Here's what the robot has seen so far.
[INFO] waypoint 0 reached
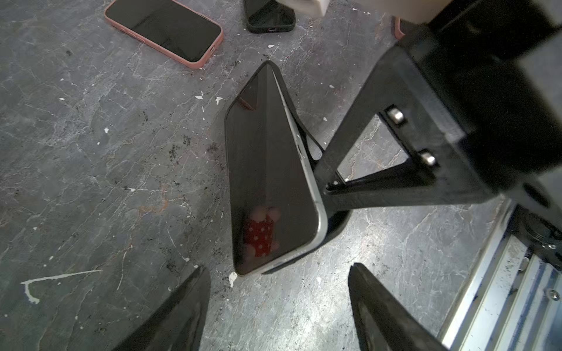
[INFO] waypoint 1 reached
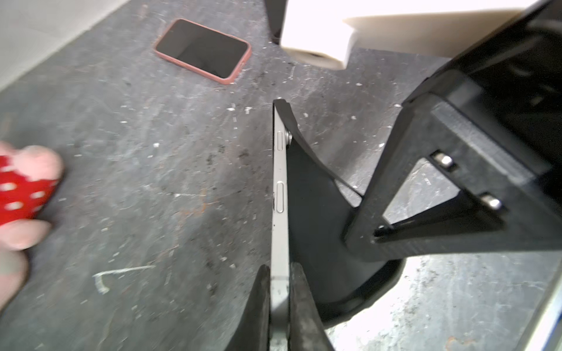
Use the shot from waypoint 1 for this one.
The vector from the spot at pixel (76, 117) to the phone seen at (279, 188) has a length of 0.375 m.
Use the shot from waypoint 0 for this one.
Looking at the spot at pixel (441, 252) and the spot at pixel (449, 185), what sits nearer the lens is the spot at pixel (449, 185).
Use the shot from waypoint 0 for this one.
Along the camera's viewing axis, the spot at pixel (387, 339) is 0.066 m out.
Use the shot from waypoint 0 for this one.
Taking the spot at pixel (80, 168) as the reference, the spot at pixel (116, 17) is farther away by 0.055 m.
